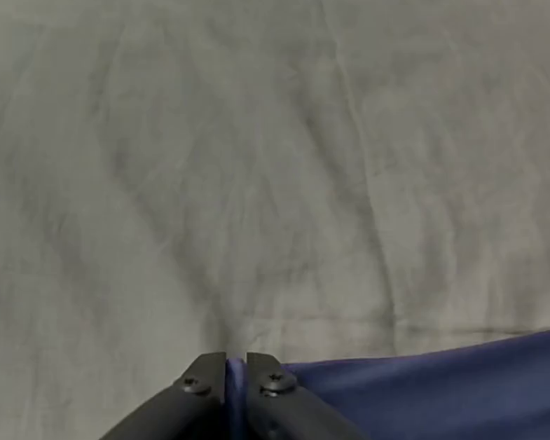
From the camera's viewpoint, the closer of the spot at pixel <452, 29> and the spot at pixel <82, 119> is the spot at pixel <82, 119>.
The camera's distance to the spot at pixel <441, 278> comes out to 19.1 centimetres.
In the real scene, the spot at pixel <441, 278> and the spot at pixel <386, 324> are separated by 4.1 centimetres, point to point.
The real-world distance between the spot at pixel <361, 392> and the spot at pixel <406, 369> is approximately 2.1 centimetres.
The spot at pixel <361, 392> has a depth from the camera of 14.5 centimetres.
